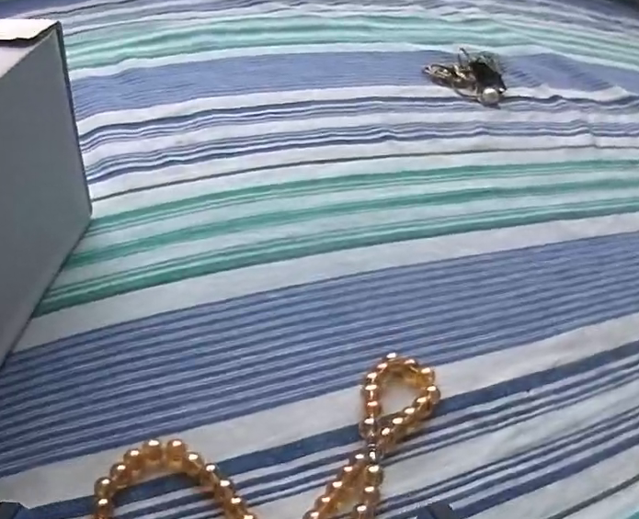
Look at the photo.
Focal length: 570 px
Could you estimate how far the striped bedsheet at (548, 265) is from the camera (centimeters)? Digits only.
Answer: 27.9
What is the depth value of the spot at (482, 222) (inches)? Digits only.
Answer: 11.5
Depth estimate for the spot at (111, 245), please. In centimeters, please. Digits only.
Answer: 24.2
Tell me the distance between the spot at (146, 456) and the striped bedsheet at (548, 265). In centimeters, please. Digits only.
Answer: 21.5
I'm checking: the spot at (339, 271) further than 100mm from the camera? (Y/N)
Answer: Y
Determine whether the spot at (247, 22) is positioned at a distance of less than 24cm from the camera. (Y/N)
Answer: N
